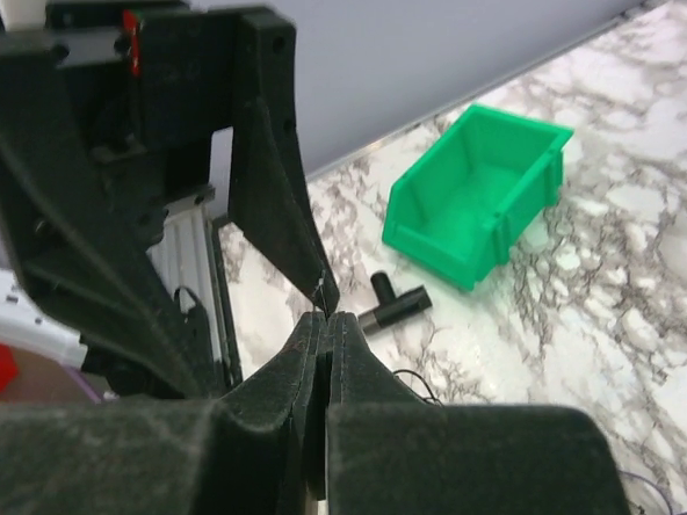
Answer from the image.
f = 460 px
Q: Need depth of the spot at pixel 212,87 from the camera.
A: ~177 millimetres
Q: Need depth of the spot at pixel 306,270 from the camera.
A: ~194 millimetres
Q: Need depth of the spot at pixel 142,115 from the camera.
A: ~161 millimetres
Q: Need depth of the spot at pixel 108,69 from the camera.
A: ~146 millimetres
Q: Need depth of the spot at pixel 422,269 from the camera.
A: ~499 millimetres
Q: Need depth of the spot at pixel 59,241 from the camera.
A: ~161 millimetres
